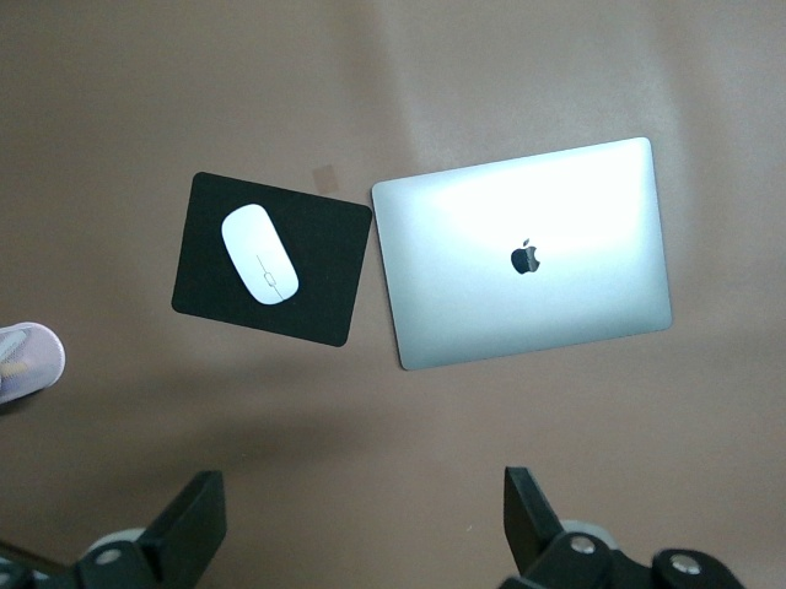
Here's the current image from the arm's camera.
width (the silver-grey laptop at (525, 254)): 20.9 cm
